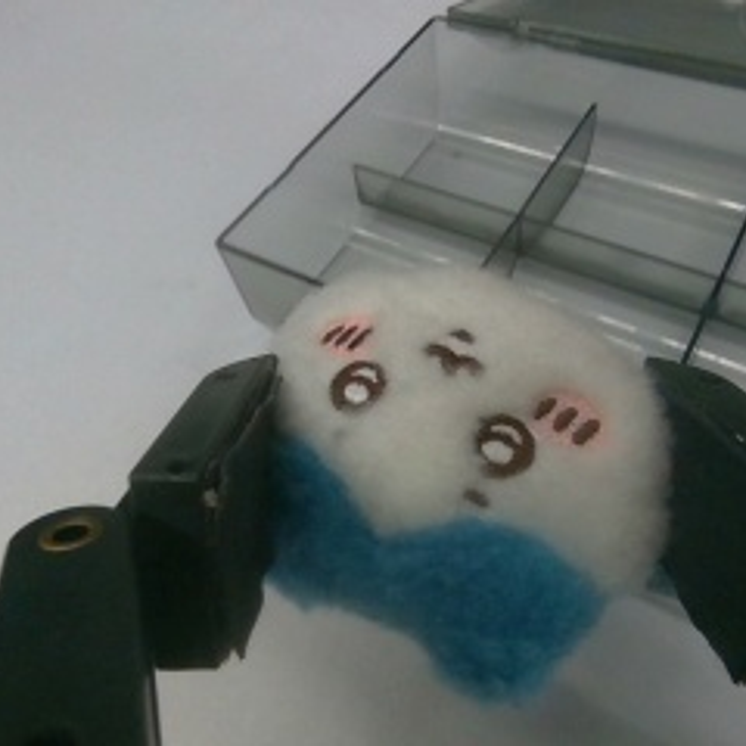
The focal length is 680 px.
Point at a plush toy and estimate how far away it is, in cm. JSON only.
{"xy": [470, 452], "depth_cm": 7.2}
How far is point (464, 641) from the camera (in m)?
0.07
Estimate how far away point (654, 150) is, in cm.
23.0
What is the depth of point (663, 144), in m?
0.23
